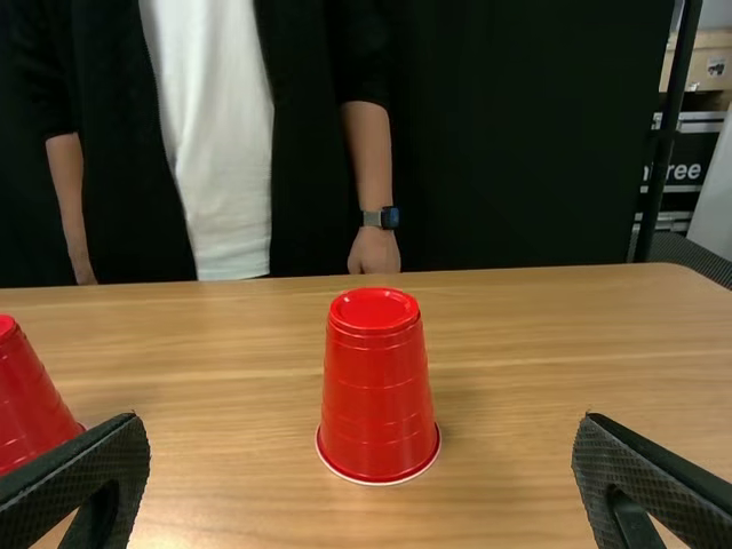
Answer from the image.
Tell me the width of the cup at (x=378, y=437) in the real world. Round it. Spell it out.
Seven centimetres.
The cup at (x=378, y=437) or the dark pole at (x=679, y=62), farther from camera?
The dark pole.
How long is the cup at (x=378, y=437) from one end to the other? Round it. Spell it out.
Fourteen centimetres.
